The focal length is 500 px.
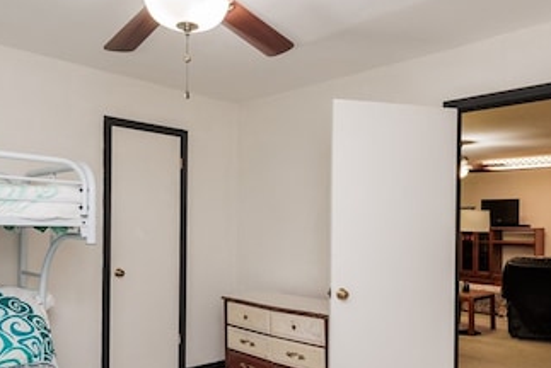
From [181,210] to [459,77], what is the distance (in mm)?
2373

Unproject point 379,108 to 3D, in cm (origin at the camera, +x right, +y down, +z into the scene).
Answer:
(60, -43, 284)

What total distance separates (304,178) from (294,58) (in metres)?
0.96

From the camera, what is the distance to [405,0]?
2452mm

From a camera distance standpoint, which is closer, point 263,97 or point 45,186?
point 45,186

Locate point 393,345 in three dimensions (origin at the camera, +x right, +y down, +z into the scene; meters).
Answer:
(0.68, 0.93, 2.76)

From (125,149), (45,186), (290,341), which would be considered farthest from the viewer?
(125,149)

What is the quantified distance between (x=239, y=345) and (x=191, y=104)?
6.47 ft

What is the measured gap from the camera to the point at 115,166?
3.82 meters

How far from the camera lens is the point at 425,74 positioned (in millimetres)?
3176

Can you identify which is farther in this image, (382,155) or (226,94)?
(226,94)

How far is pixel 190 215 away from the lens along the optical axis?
4.25 metres

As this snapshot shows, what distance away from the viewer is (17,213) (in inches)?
90.3

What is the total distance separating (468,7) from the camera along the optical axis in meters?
2.48

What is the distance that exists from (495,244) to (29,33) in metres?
7.56

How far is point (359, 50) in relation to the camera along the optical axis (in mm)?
3145

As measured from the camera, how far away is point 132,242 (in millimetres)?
3879

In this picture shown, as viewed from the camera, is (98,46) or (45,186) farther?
(98,46)

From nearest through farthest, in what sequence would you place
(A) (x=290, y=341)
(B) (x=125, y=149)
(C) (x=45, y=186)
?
(C) (x=45, y=186), (A) (x=290, y=341), (B) (x=125, y=149)

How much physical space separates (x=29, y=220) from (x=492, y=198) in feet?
25.9

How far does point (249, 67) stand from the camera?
3.56 m

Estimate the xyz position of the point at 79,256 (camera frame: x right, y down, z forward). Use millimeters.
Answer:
(-1329, 511, 3594)

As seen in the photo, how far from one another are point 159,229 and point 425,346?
2241mm
